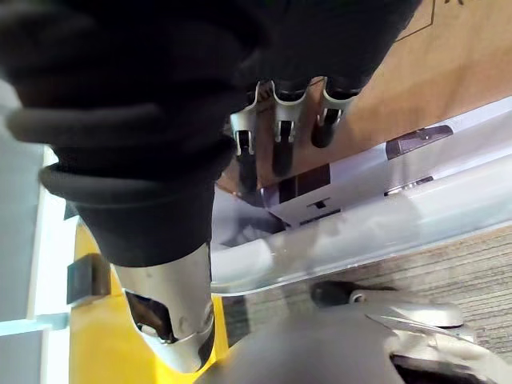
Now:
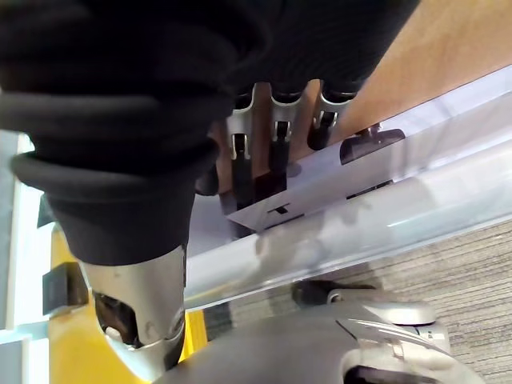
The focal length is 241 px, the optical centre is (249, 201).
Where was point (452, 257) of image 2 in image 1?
[478, 260]
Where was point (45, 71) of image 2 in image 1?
on the gripper
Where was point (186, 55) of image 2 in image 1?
on the gripper
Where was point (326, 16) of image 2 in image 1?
on the gripper
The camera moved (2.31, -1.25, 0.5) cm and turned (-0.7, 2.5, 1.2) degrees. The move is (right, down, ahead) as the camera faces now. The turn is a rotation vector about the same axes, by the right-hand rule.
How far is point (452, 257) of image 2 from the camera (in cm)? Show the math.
In image 1: (478, 260)
Lens distortion: small
With the camera's turn undone = (478, 260) rotated by (0.7, -2.5, -1.2) degrees = (459, 250)
Parallax in x = 459 - 452 = 7 px, too small to triangulate
Depth by eye ≈ 49.4 cm
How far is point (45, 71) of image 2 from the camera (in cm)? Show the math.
In image 1: it moves with the camera, so can't triangulate
Depth by eye ≈ 4.2 cm
